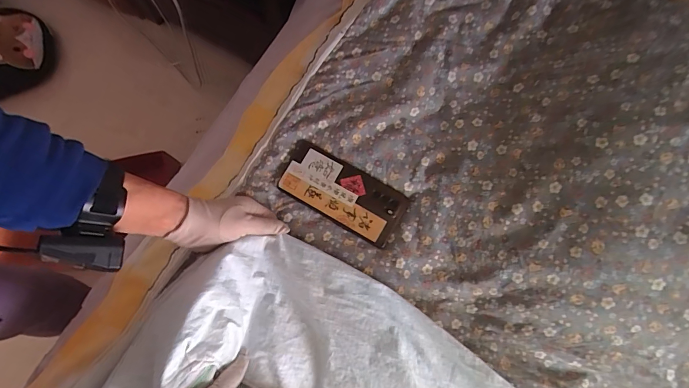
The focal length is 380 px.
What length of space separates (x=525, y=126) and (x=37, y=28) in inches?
58.04

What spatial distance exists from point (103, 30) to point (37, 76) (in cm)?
24.1

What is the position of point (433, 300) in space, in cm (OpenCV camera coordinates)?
(11.3, 13.5, 47.9)

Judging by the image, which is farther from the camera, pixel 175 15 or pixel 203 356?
pixel 175 15

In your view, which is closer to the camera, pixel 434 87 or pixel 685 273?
pixel 685 273

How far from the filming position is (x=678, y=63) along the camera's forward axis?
0.42m

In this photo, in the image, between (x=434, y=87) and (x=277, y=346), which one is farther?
(x=434, y=87)

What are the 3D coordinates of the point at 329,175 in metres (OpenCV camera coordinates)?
(-0.020, -0.025, 0.509)

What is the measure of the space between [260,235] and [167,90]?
90.9 centimetres

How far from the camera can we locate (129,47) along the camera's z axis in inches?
47.60

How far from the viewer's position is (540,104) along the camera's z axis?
1.536 ft

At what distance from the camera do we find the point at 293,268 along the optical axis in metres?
0.47

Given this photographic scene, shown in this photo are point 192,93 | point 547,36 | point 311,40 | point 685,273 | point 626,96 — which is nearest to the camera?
point 685,273

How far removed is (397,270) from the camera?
18.81 inches

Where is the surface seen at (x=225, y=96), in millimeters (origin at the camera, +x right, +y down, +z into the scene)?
(-447, -365, 1414)

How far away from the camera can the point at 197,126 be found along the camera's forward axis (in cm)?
116.7

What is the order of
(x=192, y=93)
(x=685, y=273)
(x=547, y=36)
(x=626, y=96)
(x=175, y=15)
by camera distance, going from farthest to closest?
(x=192, y=93)
(x=175, y=15)
(x=547, y=36)
(x=626, y=96)
(x=685, y=273)

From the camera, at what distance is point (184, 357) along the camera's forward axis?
15.83 inches

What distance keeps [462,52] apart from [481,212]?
0.22 m

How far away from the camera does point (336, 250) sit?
1.597 ft

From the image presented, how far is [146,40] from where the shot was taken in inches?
46.61

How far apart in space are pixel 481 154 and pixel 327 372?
327 mm

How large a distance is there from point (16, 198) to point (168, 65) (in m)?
0.98
